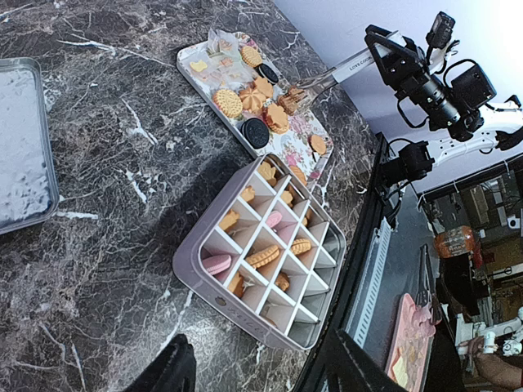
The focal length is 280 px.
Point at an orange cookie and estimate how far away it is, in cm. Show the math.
Pixel: (262, 85)
Edge pixels: (255, 78), (273, 93)
Span in pixels = √((273 - 255)² + (93 - 78)²) = 23 px
Physical span ≈ 4.0 cm
Depth = focal length × physical span / span in pixels = 280 × 4.0 / 23 = 48.7 cm
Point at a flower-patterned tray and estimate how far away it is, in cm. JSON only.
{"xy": [291, 147], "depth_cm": 46.9}
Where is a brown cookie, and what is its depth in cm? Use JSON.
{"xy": [262, 257], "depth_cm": 29.5}
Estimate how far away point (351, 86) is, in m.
0.776
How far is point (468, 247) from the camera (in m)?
0.804
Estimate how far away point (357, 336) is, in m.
0.429
